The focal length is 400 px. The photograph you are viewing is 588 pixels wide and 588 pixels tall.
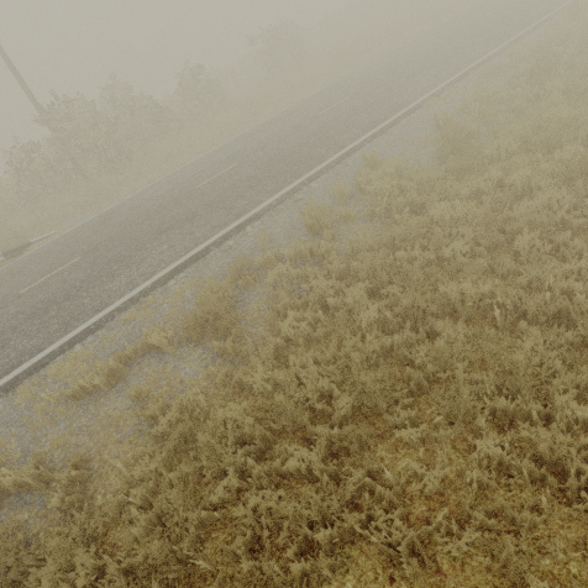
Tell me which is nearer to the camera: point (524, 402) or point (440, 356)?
point (524, 402)

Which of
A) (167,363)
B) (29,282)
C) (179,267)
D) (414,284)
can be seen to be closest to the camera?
(414,284)

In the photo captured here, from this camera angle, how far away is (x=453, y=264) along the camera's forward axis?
6584mm

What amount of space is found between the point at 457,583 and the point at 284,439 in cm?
245

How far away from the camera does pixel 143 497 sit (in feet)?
15.6

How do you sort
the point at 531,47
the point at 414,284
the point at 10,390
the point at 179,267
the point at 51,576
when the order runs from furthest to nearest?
the point at 531,47 → the point at 179,267 → the point at 10,390 → the point at 414,284 → the point at 51,576

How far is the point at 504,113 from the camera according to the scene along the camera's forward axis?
35.2 feet

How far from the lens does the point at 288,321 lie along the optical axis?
610 centimetres

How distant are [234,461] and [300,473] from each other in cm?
83

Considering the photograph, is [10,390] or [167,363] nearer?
[167,363]

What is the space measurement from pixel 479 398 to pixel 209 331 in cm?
451

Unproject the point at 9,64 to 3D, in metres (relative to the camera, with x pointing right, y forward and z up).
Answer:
(-11.69, 17.42, 9.30)

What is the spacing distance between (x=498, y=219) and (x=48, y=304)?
388 inches

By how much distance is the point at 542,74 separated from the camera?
11648mm

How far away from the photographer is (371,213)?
860 cm

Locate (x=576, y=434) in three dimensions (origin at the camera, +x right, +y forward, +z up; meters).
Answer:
(2.88, 3.87, -1.43)

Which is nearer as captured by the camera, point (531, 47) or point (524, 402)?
point (524, 402)

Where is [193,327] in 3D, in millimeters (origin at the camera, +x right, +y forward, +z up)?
(-1719, 6758, -605)

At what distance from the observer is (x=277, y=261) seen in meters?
8.30

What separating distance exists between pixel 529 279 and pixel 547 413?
6.48 feet

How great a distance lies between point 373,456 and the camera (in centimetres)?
440

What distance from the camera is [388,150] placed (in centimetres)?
1137

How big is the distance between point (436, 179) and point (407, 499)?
21.1 feet
